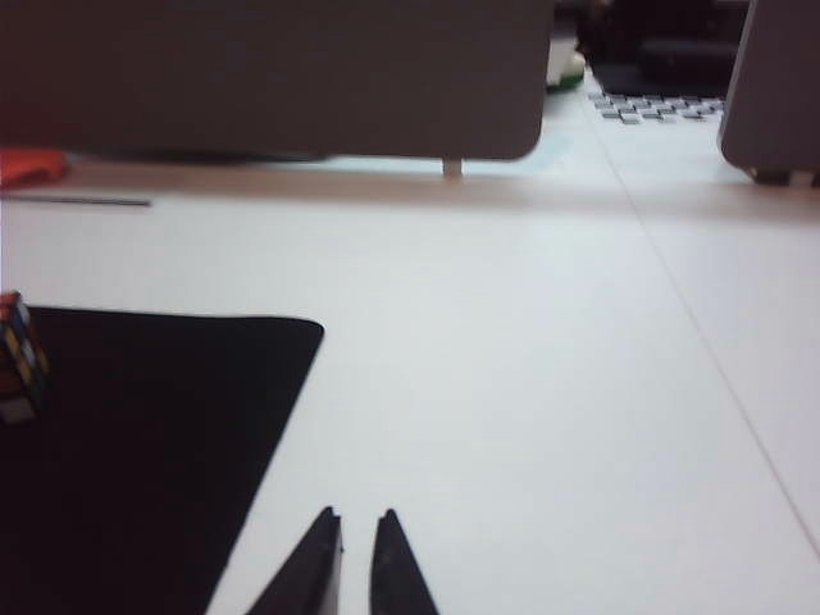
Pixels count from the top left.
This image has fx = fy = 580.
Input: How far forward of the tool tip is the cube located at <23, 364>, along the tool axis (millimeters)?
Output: 201 mm
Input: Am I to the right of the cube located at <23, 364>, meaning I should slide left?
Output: yes
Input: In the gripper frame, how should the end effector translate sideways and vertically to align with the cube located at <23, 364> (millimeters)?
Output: 221 mm left / 122 mm down
